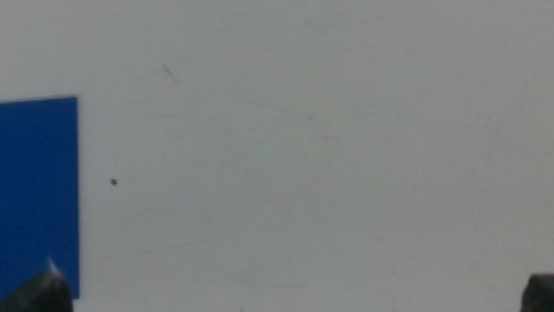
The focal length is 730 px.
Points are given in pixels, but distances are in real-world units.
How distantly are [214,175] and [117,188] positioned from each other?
4.9 cm

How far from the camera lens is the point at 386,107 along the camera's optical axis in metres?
0.325

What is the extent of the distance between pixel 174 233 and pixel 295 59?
0.099 meters

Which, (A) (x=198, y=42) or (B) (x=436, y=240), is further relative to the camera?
(A) (x=198, y=42)

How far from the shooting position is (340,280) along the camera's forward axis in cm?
32.1

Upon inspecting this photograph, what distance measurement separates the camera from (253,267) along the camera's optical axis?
1.081ft

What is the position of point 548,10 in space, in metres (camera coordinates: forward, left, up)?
(0.315, -0.115, 0.062)

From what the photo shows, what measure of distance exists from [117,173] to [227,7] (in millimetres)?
96

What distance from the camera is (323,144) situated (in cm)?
32.9

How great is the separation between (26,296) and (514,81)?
25.7cm

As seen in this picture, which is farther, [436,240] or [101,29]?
[101,29]

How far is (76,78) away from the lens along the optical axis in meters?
0.361

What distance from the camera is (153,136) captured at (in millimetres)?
347

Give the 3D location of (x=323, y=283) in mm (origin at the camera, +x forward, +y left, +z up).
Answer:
(322, -20, -56)

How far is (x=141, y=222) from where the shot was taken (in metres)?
0.344

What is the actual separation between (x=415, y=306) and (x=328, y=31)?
12.7 centimetres

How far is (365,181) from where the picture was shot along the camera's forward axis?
32.3 cm

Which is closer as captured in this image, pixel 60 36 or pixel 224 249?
pixel 224 249

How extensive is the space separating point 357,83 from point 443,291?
9.7cm

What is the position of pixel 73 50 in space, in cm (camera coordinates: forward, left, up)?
(36.2, 10.2, 5.3)

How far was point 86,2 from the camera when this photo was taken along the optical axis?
36.4cm
